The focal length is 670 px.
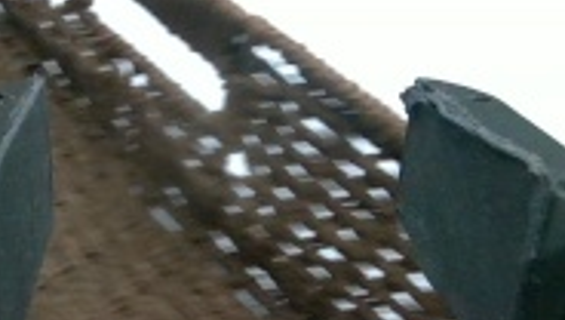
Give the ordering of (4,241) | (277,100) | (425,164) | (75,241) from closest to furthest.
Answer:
(4,241)
(425,164)
(277,100)
(75,241)

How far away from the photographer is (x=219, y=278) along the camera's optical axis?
0.909 feet

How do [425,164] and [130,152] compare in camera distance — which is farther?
[130,152]

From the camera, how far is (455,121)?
0.342 ft

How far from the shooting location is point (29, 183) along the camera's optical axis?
0.095m

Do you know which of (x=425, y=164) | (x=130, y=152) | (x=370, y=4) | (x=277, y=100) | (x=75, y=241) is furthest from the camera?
(x=370, y=4)

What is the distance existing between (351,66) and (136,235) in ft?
0.573

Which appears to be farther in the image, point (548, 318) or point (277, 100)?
point (277, 100)

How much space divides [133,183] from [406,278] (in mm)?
135

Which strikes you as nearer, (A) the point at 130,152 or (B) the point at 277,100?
(B) the point at 277,100

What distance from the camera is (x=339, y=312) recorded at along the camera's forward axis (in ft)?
0.806

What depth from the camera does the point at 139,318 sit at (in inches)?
10.10

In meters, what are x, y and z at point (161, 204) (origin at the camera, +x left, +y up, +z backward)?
(0.054, -0.020, -0.291)

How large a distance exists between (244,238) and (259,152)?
4.4 cm

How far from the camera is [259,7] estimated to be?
0.410m

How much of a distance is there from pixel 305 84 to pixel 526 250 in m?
0.131

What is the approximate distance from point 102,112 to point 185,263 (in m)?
0.079

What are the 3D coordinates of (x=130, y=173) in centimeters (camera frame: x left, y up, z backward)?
(7.0, -0.6, -29.9)

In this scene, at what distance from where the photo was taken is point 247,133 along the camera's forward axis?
9.39 inches

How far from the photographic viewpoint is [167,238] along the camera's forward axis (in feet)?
0.928

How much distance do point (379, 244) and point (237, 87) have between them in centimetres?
7.1

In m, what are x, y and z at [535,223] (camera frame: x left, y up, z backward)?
(-0.031, -0.008, -0.087)

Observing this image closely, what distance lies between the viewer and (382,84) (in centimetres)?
39.0
